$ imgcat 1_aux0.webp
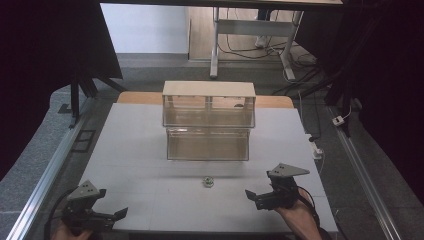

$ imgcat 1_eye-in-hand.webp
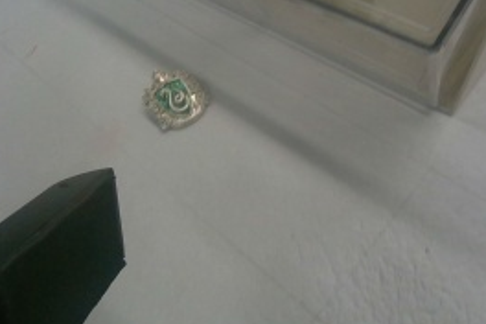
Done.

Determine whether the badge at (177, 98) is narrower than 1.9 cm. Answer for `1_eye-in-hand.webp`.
Nope.

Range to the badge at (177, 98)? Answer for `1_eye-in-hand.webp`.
23 cm.

